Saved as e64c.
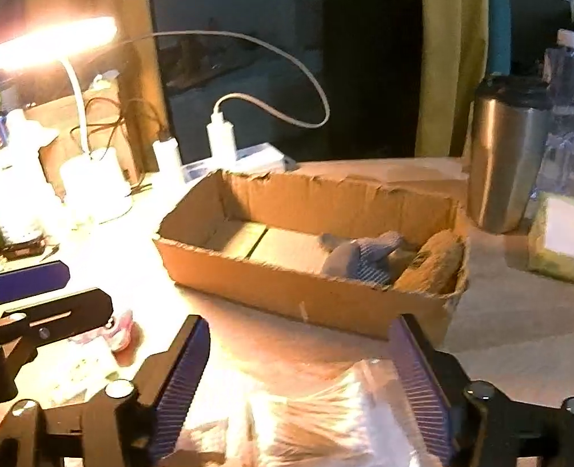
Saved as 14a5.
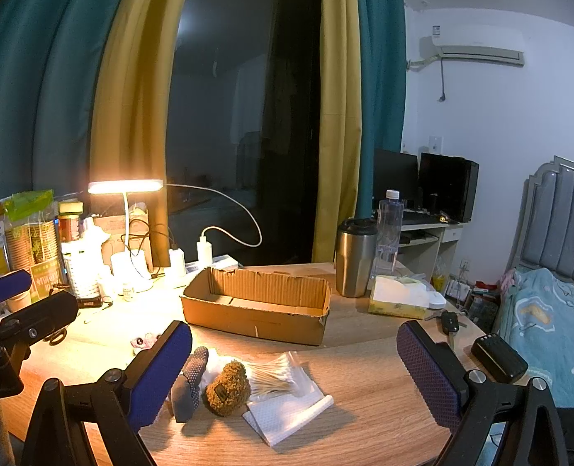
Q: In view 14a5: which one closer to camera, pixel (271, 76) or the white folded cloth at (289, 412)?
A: The white folded cloth at (289, 412).
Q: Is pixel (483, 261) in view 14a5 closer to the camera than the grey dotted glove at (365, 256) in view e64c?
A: No.
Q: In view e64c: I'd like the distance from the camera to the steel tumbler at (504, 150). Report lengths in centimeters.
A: 29.5 cm.
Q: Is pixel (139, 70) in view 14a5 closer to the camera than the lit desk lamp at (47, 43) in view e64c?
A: No.
